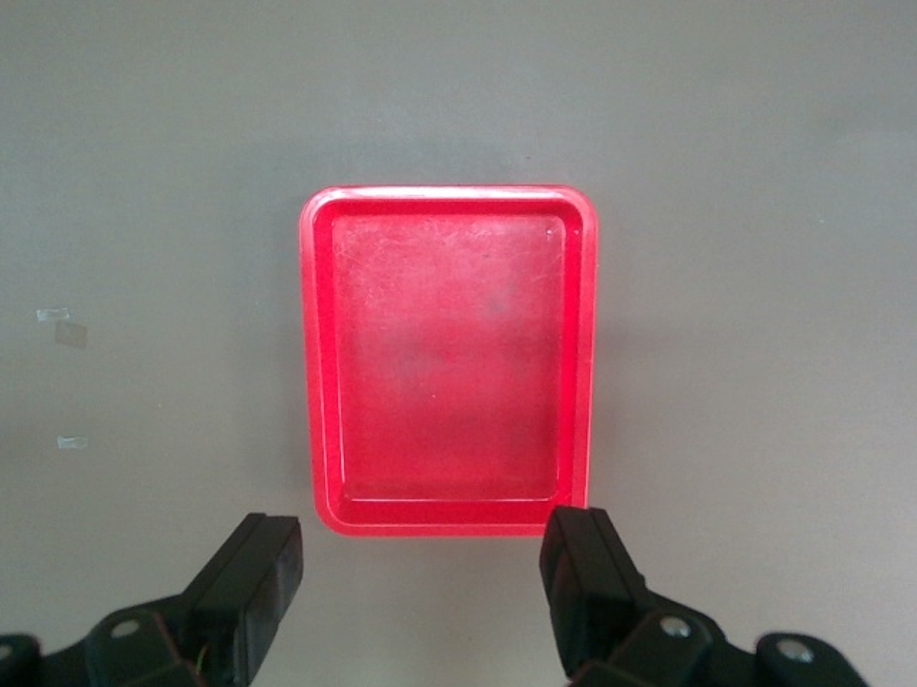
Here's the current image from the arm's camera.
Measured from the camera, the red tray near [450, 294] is 0.528 meters away.
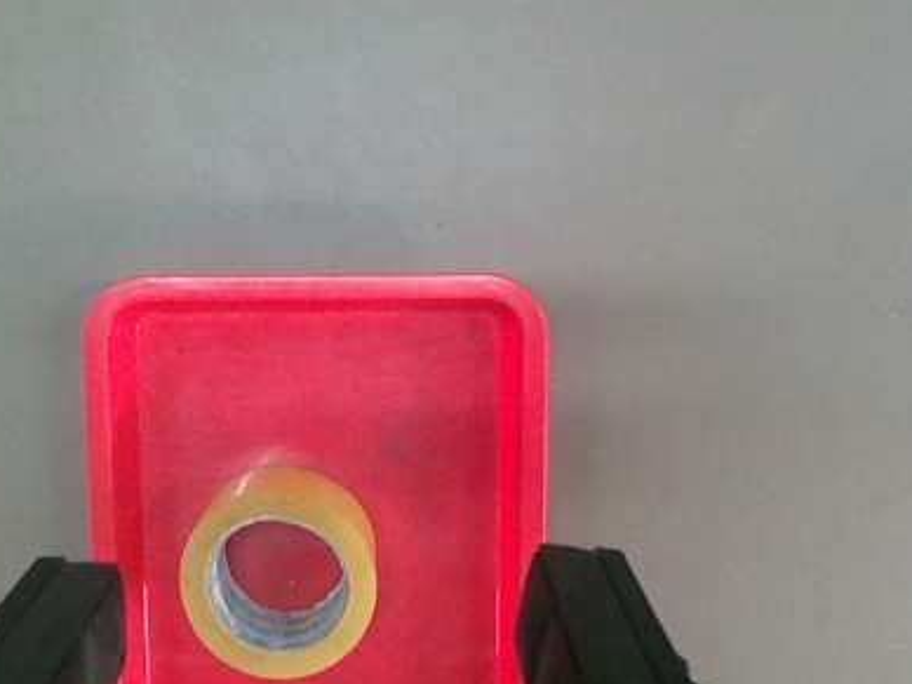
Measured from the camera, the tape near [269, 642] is 0.524 meters away.
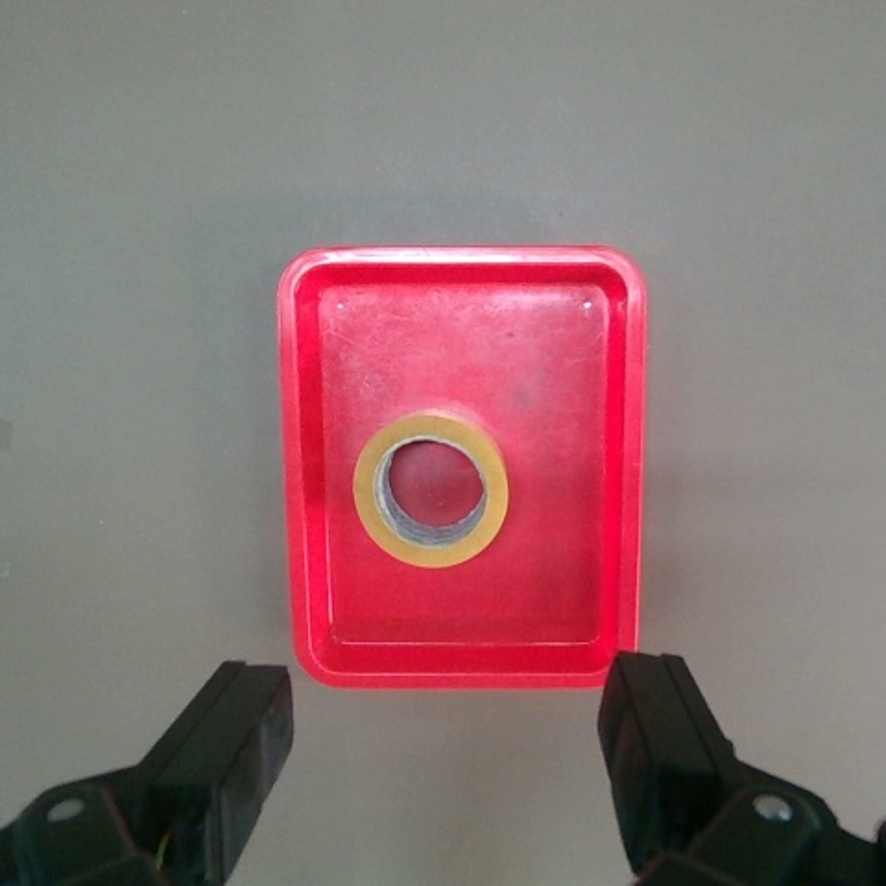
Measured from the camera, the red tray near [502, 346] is 0.543 meters away.
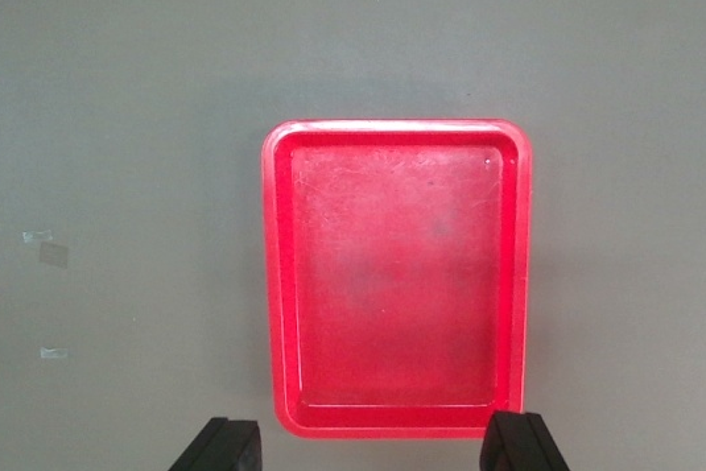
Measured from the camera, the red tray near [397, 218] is 0.536 meters away.
